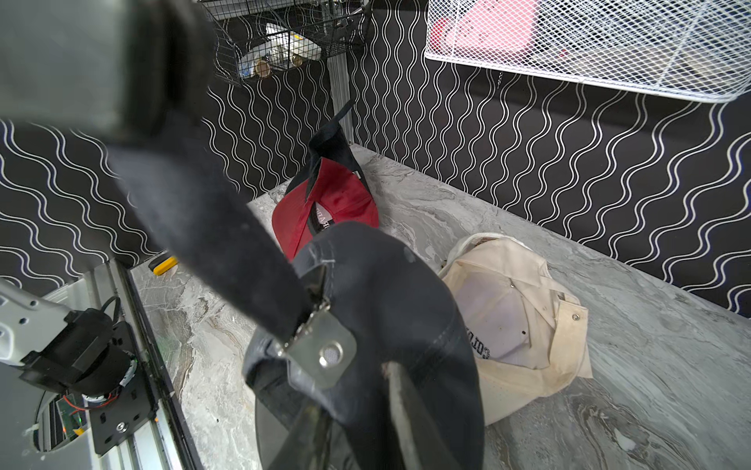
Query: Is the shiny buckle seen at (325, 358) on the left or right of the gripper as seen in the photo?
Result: left
